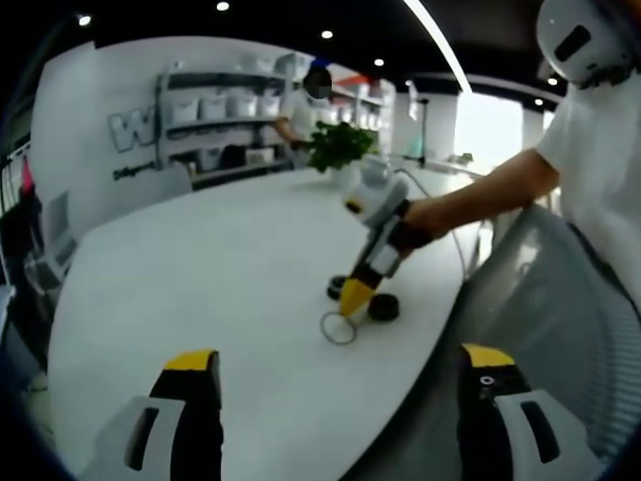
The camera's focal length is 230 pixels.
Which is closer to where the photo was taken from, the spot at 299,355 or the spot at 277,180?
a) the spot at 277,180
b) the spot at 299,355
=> b
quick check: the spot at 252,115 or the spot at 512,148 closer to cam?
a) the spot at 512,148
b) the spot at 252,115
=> b
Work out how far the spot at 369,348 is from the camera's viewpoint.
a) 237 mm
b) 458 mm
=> a
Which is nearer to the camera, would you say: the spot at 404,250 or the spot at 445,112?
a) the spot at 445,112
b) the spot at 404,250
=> b
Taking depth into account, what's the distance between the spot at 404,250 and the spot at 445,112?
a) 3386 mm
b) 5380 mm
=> b
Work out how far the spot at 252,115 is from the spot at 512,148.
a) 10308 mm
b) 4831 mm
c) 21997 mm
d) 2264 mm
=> b
